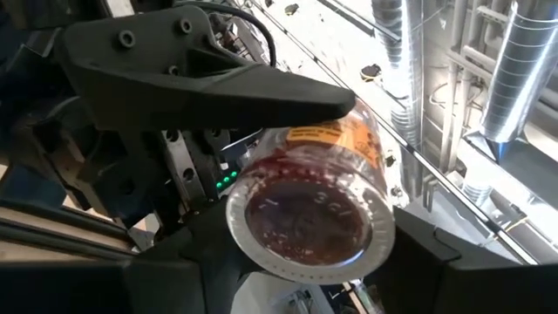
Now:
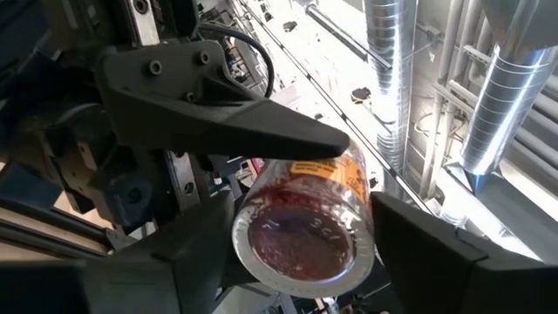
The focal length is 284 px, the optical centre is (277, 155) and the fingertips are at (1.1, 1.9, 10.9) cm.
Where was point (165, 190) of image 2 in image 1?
[165, 179]
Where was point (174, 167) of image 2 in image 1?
[169, 152]
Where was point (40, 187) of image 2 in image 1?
[51, 187]
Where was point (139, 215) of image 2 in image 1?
[136, 206]
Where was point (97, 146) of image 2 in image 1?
[82, 137]
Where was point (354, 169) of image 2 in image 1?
[364, 132]
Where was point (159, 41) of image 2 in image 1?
[134, 12]
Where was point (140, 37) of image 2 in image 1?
[110, 7]
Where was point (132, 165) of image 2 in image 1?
[121, 154]
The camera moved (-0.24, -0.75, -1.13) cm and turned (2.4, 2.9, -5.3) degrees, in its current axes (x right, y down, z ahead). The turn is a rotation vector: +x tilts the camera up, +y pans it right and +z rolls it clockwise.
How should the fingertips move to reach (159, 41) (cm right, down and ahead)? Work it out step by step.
Same point in image 1: (134, 12)
Lens distortion: small
With the camera's turn undone = (134, 12) rotated by (-2.4, -2.9, 5.3) degrees = (132, 10)
Shift in y = 10 − 41 = -31 px
Pixels from centre = 10 − 155 = -145 px
Depth = (focal length × move down − pixels from centre × move ahead) ÷ shift = (284 × (-0.75) − (-145) × (-1.13)) ÷ (-31) = (-213 − 163.85) ÷ (-31) = -376.85 ÷ (-31) = 12.2 cm
Right of the camera = (x − centre x) × depth ÷ focal length = (159 − 277) × 12.2 ÷ 284 = -5.1 cm
Down from the camera = (y − centre y) × depth ÷ focal length = (41 − 155) × 12.2 ÷ 284 = -4.9 cm
Offset = (right, down, depth) − fingertips = (-5.1, -4.9, 12.2) − (1.1, 1.9, 10.9) = (-6.2, -6.8, 1.3) cm
Between the fingers? no
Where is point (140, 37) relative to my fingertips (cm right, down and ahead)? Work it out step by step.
Same point in image 1: (110, 7)
Lens distortion: small
With the camera's turn undone = (110, 7) rotated by (-2.4, -2.9, 5.3) degrees = (108, 2)
Shift in y = 2 − 37 = -35 px
Pixels from centre = 2 − 155 = -153 px
Depth = (focal length × move down − pixels from centre × move ahead) ÷ shift = (284 × (-0.75) − (-153) × (-1.13)) ÷ (-35) = (-213 − 172.89) ÷ (-35) = -385.89 ÷ (-35) = 11.0 cm
Right of the camera = (x − centre x) × depth ÷ focal length = (140 − 277) × 11.0 ÷ 284 = -5.3 cm
Down from the camera = (y − centre y) × depth ÷ focal length = (37 − 155) × 11.0 ÷ 284 = -4.6 cm
Offset = (right, down, depth) − fingertips = (-5.3, -4.6, 11.0) − (1.1, 1.9, 10.9) = (-6.4, -6.5, 0.1) cm
Between the fingers? no
